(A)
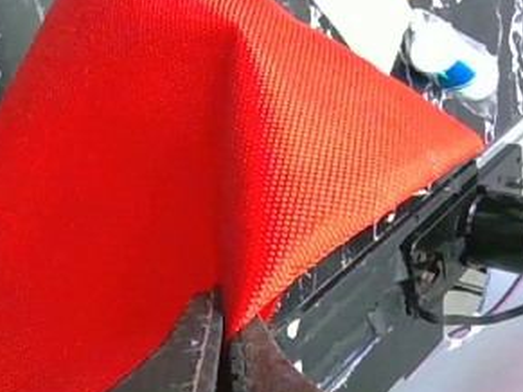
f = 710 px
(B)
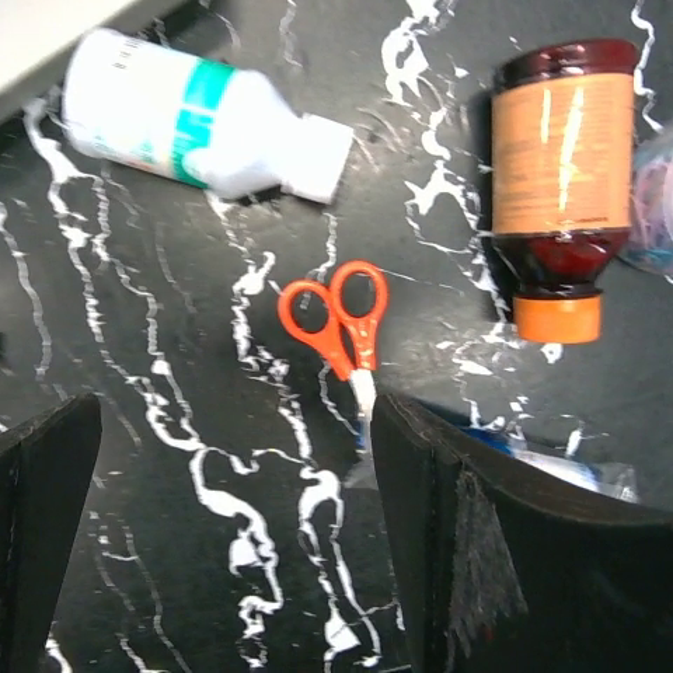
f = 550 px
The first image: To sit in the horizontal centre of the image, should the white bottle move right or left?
left
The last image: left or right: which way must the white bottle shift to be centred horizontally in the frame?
right
